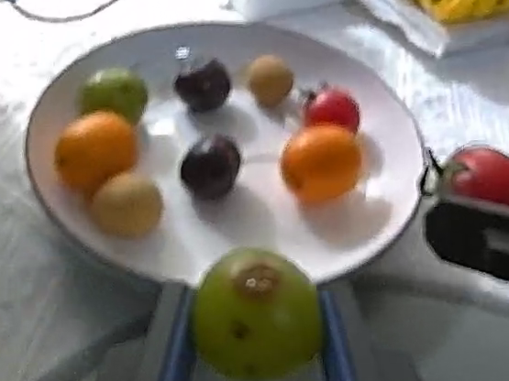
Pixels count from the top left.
When you look at this picture and think about how far things are from the camera, which would you say is nearer, the white plate at (331,238) or the red fruit at (479,172)? -> the red fruit
How wide is the green fruit at (255,313) where the fingers would close on it? -> roughly 0.026 m
